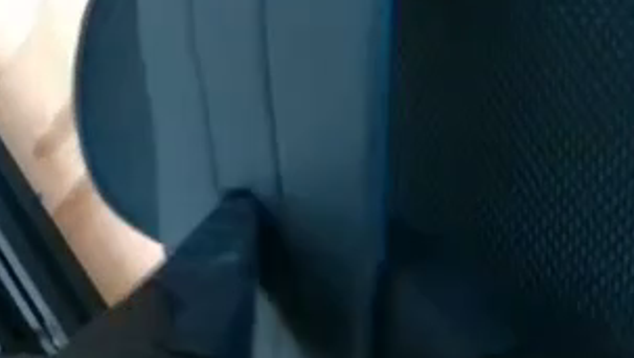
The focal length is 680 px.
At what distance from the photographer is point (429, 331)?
67 mm

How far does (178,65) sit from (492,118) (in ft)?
0.157

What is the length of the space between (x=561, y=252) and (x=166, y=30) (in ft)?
0.222

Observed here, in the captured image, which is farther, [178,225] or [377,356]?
[178,225]

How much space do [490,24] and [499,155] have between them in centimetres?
1.9

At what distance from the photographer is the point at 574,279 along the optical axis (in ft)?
0.346

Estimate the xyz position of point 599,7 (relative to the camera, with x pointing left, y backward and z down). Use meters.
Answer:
(-0.037, -0.094, -0.023)

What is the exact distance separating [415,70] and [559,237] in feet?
0.103

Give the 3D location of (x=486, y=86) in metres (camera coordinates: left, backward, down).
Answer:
(-0.024, -0.102, -0.014)

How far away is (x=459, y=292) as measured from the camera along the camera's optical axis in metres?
0.075

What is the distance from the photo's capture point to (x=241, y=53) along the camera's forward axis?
9.3 cm

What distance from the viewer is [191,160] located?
10.7cm

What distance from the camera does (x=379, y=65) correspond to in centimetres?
8.0

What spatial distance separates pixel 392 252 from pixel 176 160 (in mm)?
43

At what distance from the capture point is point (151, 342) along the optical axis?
0.061 meters

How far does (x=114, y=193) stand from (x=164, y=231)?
0.030 metres

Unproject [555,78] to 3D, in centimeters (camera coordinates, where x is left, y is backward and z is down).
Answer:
(-3.2, -9.8, -1.4)

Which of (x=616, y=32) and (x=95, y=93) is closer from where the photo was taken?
(x=616, y=32)

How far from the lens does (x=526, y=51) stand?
0.324ft

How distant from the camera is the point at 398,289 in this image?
0.247 feet
